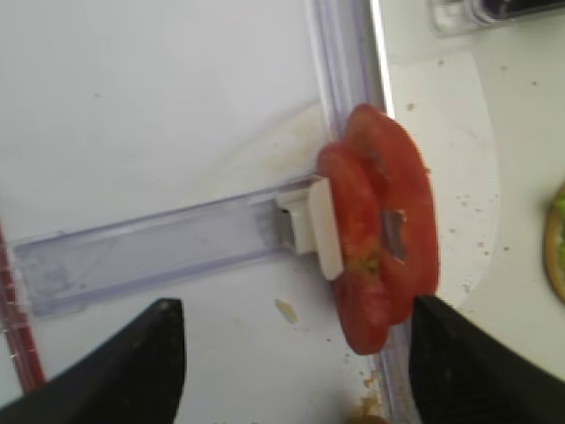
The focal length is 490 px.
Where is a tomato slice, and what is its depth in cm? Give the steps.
Position in the image: (362, 296)
Edge pixels: (343, 145), (370, 352)
Span in the image = √((370 - 343)² + (352 - 145)²) = 209 px
Physical span ≈ 8.7 cm
Distance = focal length · physical span / span in the image = 490 · 8.7 / 209 = 20.4 cm
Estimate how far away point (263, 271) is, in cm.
24.4
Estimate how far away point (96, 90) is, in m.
0.221
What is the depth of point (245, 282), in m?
0.244
